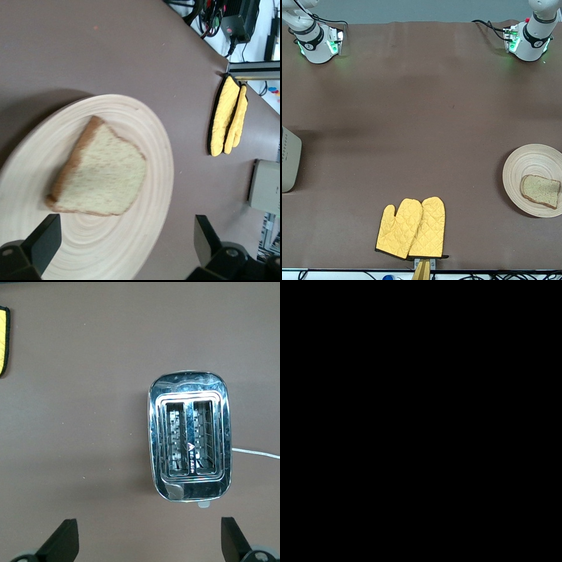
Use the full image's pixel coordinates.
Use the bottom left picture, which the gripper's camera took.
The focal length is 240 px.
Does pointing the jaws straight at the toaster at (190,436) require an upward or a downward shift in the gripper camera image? up
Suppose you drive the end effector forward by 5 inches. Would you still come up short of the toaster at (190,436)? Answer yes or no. yes
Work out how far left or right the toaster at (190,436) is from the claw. 2.4 inches right
